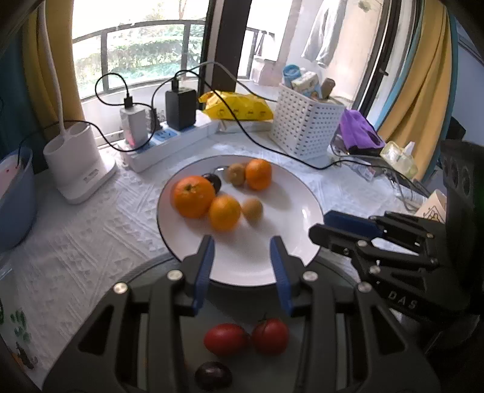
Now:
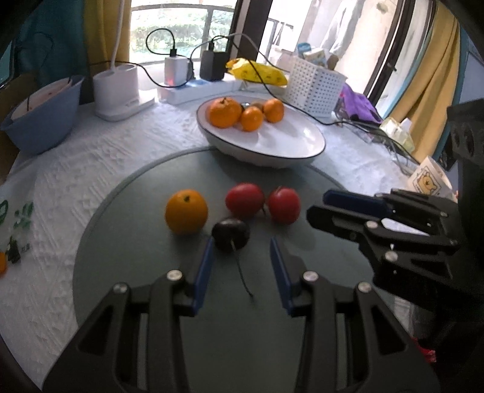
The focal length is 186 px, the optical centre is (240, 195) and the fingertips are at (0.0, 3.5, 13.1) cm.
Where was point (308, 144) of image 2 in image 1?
[303, 220]
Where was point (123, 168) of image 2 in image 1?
[92, 286]
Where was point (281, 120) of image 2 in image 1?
[268, 186]
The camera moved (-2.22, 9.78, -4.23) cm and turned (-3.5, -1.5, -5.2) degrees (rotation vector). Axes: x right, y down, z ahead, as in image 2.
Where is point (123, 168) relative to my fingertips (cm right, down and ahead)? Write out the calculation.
Same point in image 1: (92, 286)
Lens distortion: too large to triangulate
Depth ≈ 17.3 cm
Right of the camera ≈ -12.8 cm
Down from the camera ≈ -2.9 cm
From the fingertips = (right, down, depth) - fingertips = (-12.8, -2.9, 17.3) - (0.0, 3.5, 13.1) = (-12.8, -6.4, 4.2) cm
Between the fingers? no
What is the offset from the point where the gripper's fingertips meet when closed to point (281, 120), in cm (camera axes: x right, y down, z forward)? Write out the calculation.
Same point in image 1: (268, 186)
Lens distortion: too large to triangulate
Depth ≈ 28.5 cm
Right of the camera ≈ 6.8 cm
Down from the camera ≈ -12.4 cm
From the fingertips = (right, down, depth) - fingertips = (6.8, -12.4, 28.5) - (0.0, 3.5, 13.1) = (6.8, -15.9, 15.4) cm
Between the fingers? no
